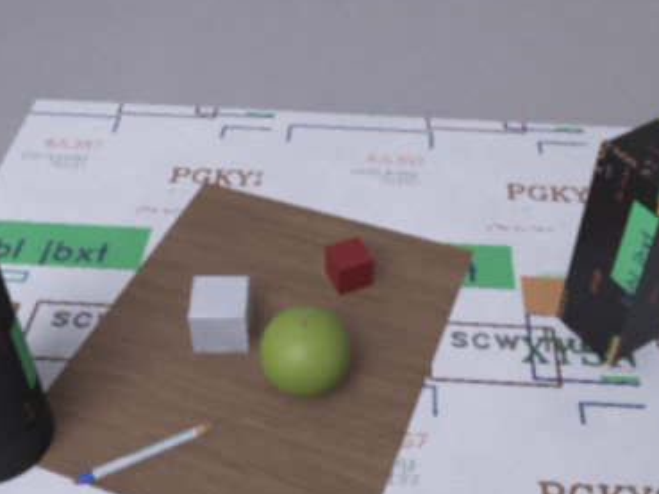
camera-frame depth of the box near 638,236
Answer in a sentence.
I'd say 708 millimetres.
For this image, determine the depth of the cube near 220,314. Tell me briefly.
About 789 millimetres from the camera.
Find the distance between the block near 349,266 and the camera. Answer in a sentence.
I'd estimate 850 millimetres.
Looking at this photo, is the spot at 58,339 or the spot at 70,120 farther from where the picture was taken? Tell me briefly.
The spot at 70,120.
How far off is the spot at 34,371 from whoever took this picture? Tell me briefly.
About 712 millimetres.
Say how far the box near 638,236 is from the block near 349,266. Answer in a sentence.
I get 270 millimetres.
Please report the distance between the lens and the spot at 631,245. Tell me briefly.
Estimated at 720 millimetres.
